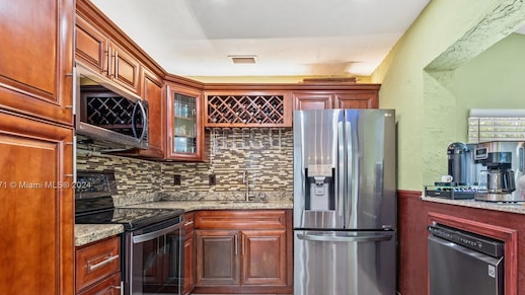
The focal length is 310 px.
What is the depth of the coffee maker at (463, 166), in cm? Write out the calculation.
Edge pixels: (460, 142), (462, 185)
Real span ~ 29.3 cm
Span in the image = sqrt((462 - 460)**2 + (185 - 142)**2) = 43 px
Depth = focal length * real span / span in the image = 310 * 29.3 / 43 = 211.2 cm
